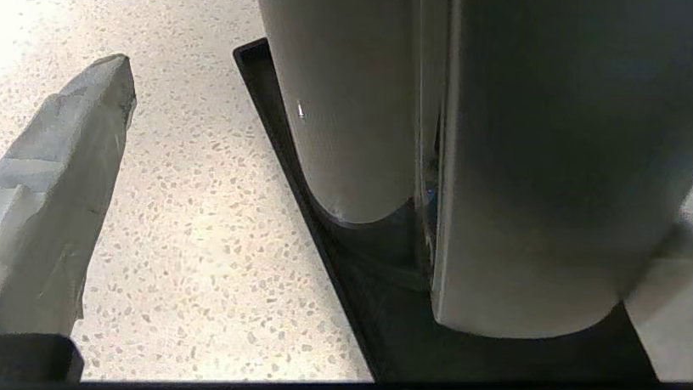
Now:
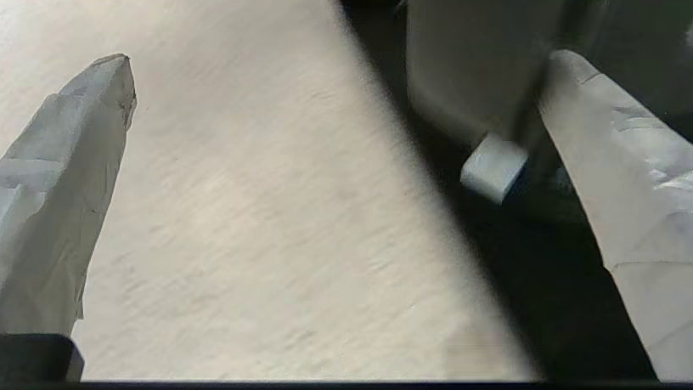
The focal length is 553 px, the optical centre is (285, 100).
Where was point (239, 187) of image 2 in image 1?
[131, 250]
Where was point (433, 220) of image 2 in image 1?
[311, 276]
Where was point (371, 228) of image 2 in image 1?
[252, 287]
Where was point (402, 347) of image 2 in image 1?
out of view
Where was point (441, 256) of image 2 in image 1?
[316, 313]
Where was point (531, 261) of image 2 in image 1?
[395, 316]
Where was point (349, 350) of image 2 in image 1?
out of view
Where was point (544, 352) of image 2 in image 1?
out of view
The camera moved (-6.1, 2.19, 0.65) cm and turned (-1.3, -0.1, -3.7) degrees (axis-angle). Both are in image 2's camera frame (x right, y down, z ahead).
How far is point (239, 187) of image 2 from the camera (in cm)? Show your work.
In image 1: (131, 250)
Lens distortion: small
With the camera's turn undone = (131, 250) rotated by (1.3, 0.1, 3.7) degrees = (124, 226)
Parallax in x = 124 − 239 = -115 px
Pixels from centre = 124 − 285 = -161 px
Depth = (focal length × move right − pixels from centre × move ahead) / parallax = (553 × (-6.1) − (-161) × 0.65) / (-115) = (-3373.3 − (-104.65)) / (-115) = -3268.65 / (-115) = 28.4 cm
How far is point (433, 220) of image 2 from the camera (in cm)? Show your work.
In image 1: (311, 276)
Lens distortion: small
With the camera's turn undone = (311, 276) rotated by (1.3, 0.1, 3.7) degrees = (301, 264)
Parallax in x = 301 − 433 = -132 px
Pixels from centre = 301 − 285 = 16 px
Depth = (focal length × move right − pixels from centre × move ahead) / parallax = (553 × (-6.1) − 16 × 0.65) / (-132) = (-3373.3 − 10.4) / (-132) = -3383.7 / (-132) = 25.6 cm
